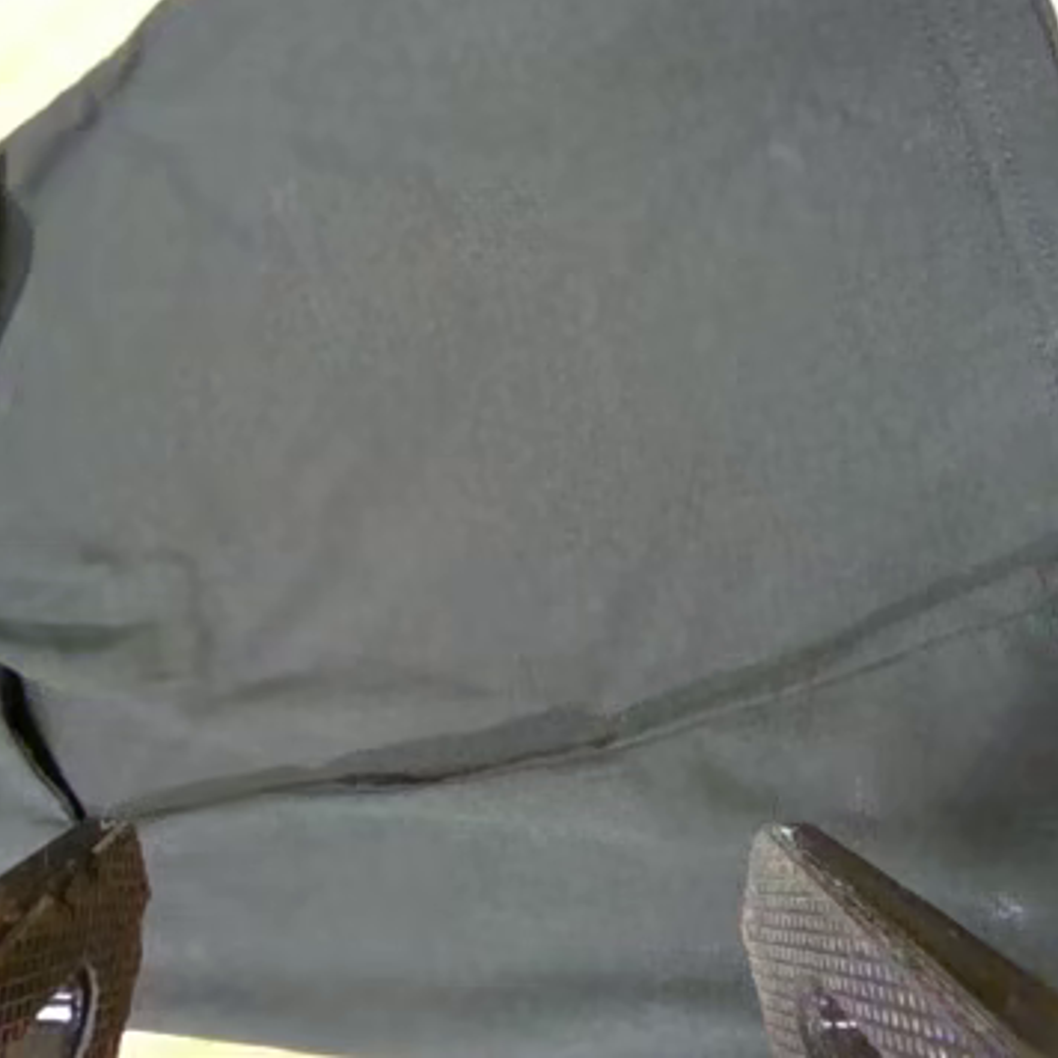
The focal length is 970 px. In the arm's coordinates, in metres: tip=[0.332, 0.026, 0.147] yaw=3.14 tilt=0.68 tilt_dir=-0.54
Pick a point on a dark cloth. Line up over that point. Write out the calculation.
Dark cloth: pixel (533, 497)
Going straight down, the gripper lands at: (829, 615)
Offset right in the picture: about -0.079 m
Offset up in the picture: about 0.023 m
Picture right, in the arm's axes = (cos(yaw), sin(yaw)) = (cos(3.14), sin(3.14)) = (-1.000, 0.002)
Picture up, in the arm's axes = (-sin(yaw), cos(yaw)) = (-0.002, -1.000)
Move = offset right * picture right + offset up * picture up = -0.079 * (-1.000, 0.002) + 0.023 * (-0.002, -1.000) = (0.079, -0.023) m
Goal = tip + move = (0.332, 0.026) + (0.079, -0.023) = (0.411, 0.003) m
Distance to move = sqrt(0.079^2 + (-0.023)^2) = 0.082 m
Lined up before moving (within 0.02 m)? 0.082 >= 0.02, so no
